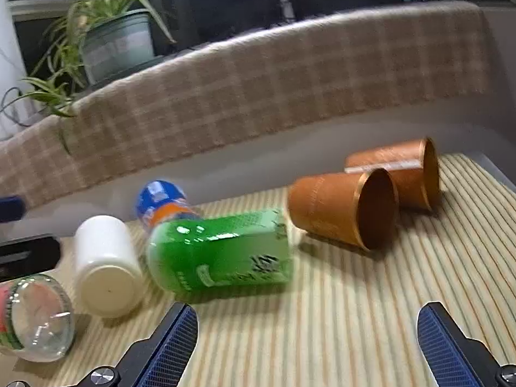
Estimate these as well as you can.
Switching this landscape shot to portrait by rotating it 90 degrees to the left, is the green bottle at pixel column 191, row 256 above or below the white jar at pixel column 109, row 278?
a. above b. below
a. above
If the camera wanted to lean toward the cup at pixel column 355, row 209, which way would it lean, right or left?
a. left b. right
b. right
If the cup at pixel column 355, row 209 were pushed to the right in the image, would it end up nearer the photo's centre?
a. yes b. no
b. no
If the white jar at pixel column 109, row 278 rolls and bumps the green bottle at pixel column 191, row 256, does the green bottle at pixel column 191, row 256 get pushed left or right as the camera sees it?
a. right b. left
a. right
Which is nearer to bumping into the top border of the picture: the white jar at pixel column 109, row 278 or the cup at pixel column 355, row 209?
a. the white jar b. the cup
b. the cup
